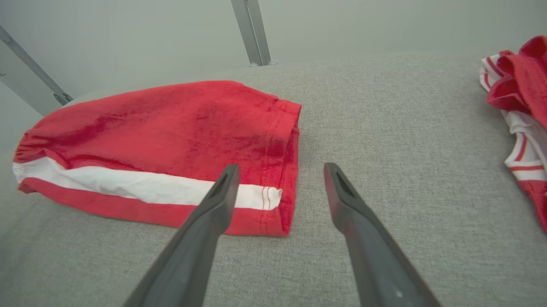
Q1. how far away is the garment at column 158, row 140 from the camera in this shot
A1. ~19.5 cm

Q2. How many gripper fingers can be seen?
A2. Two gripper fingers.

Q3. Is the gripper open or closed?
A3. It is open.

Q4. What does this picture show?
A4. A gripper is held over a grey surface with a red cloth that has a white stripe on the left and another red and white cloth at the right edge.

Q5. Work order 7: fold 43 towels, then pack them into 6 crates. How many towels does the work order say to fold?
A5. The work order says to fold 43 towels.

